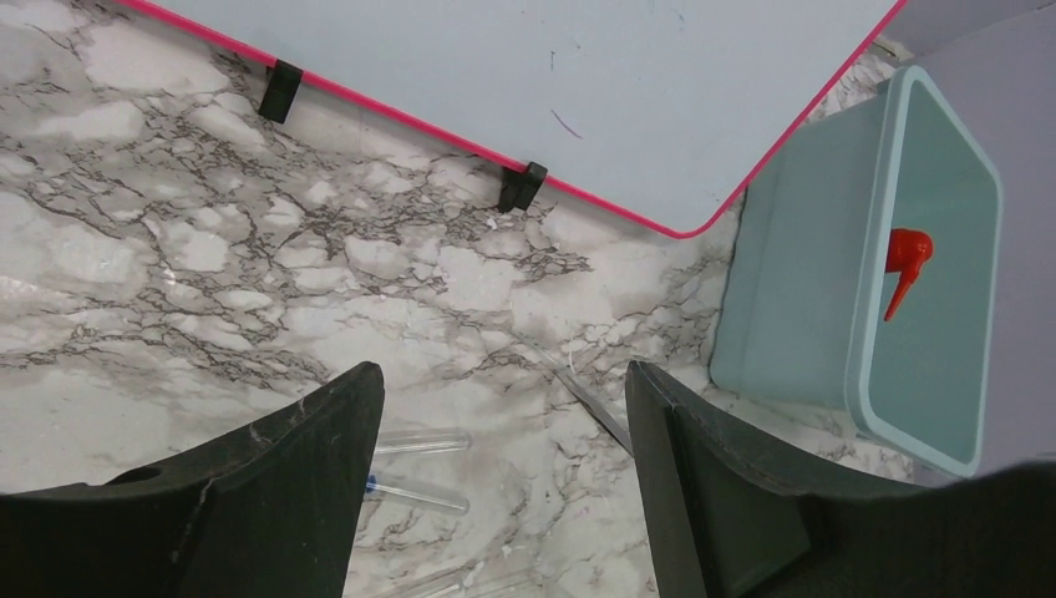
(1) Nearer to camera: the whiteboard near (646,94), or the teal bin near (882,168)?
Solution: whiteboard
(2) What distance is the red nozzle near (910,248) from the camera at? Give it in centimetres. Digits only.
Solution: 39.7
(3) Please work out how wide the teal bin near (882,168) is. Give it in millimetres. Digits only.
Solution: 233
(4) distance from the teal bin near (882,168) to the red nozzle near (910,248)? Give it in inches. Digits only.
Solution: 2.5
